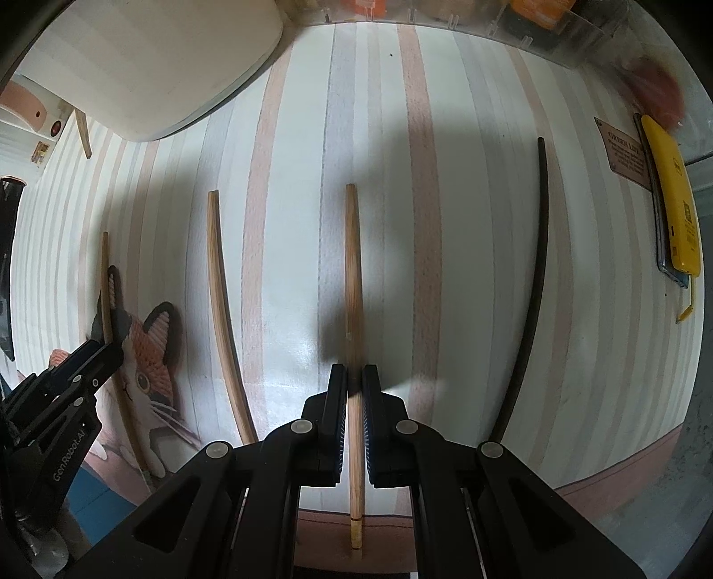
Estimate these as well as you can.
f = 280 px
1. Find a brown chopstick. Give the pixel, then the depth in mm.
(353, 276), 116 mm
